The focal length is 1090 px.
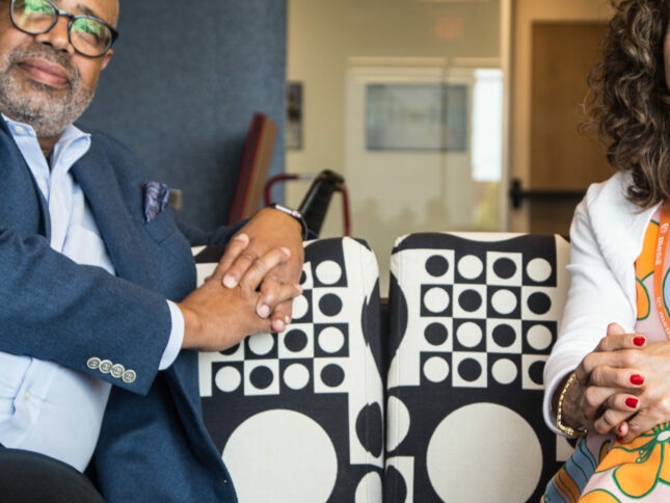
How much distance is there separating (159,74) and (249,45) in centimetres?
40

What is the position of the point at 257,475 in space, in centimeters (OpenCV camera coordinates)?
(-13, 37, 183)

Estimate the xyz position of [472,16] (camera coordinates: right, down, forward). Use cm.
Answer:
(92, -159, 730)

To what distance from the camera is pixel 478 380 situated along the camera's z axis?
1.84 meters

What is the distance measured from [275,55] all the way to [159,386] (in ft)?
9.99

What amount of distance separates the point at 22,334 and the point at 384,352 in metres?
0.65

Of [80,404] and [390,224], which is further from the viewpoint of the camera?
[390,224]

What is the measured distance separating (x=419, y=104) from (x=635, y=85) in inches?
223

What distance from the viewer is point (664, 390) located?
126cm

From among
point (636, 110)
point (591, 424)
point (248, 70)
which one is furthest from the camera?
point (248, 70)

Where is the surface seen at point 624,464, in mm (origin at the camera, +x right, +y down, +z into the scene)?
(336, 246, 1248)

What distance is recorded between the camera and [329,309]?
1887 mm

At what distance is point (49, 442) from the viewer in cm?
161

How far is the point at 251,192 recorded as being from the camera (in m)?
4.22

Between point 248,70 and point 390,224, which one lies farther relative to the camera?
point 390,224

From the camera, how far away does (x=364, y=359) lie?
187cm

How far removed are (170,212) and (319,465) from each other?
1.78 feet

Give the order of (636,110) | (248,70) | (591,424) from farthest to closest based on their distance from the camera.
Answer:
(248,70)
(636,110)
(591,424)

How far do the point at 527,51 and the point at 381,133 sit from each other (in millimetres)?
1154

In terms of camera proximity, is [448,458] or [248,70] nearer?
[448,458]

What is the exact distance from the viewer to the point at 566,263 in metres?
1.87

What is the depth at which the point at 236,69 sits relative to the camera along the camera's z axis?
462 cm

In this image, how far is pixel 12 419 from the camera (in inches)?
62.4
